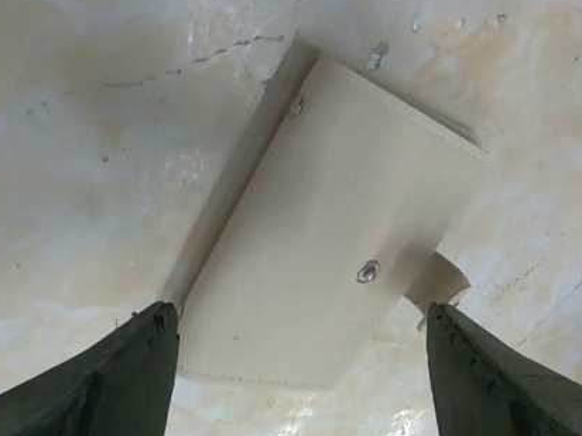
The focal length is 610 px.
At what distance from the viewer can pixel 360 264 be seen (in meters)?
0.197

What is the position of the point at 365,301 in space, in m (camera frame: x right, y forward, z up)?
(0.025, 0.207, -0.028)

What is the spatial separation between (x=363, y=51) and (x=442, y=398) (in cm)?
10.1

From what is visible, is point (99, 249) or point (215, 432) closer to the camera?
point (99, 249)

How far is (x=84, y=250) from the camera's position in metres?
0.171

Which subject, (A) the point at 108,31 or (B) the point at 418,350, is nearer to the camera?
(A) the point at 108,31

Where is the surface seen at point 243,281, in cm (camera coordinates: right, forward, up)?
(-1.4, 18.1, -1.9)

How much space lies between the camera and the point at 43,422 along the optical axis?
76 mm

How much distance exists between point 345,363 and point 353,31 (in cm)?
11.6

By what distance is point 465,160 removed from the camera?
197 mm

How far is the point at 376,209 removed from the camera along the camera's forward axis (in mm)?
188

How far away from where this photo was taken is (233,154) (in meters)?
0.177

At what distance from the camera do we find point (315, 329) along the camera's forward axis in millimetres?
203

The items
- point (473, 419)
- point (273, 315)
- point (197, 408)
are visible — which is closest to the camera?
point (473, 419)

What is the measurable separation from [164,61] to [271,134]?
38 mm

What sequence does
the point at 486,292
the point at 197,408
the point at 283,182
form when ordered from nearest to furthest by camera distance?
the point at 283,182
the point at 197,408
the point at 486,292

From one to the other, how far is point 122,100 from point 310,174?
2.11 inches

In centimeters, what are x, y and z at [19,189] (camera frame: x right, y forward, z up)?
(-6.9, 15.6, 0.7)

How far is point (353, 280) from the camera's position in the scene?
0.652 ft

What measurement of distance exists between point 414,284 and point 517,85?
77 mm

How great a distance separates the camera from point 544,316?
0.284 meters

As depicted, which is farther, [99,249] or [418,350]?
[418,350]
